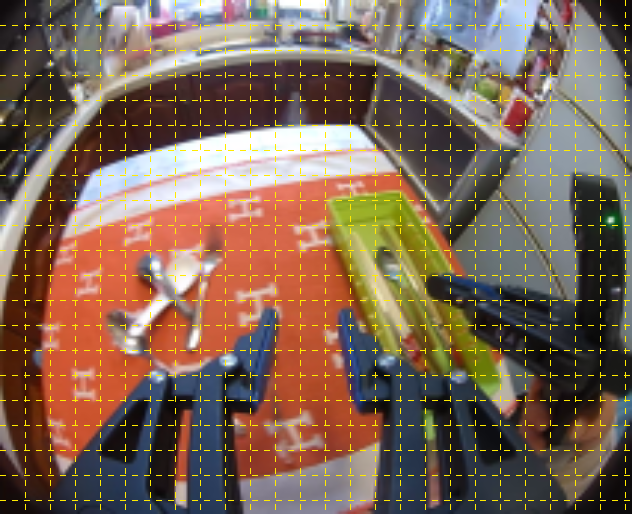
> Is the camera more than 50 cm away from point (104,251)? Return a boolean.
False
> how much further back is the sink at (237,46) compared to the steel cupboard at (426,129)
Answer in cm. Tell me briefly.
Approximately 10.8 cm.
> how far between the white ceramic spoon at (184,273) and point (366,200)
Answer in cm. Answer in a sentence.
They're about 25.3 cm apart.
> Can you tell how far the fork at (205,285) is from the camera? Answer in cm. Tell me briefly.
Depth: 26.7 cm.
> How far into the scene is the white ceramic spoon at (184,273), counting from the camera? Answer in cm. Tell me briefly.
Somewhere near 26.5 cm.
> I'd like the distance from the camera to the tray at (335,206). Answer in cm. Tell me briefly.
Around 30.8 cm.
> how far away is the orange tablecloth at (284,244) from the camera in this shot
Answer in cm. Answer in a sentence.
The camera is 31.1 cm from the orange tablecloth at (284,244).
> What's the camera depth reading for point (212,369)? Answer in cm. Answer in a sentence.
The camera is 7.4 cm from point (212,369).
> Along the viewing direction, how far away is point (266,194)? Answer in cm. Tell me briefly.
Depth: 36.0 cm.
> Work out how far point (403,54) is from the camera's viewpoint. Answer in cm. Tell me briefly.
Close to 78.0 cm.
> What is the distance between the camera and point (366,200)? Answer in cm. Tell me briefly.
Estimated at 31.9 cm.
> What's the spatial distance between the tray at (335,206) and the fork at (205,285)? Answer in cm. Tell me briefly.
Looks like 18.8 cm.
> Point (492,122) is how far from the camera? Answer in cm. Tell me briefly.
Approximately 50.0 cm.
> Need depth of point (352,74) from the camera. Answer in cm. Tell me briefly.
80.4 cm.
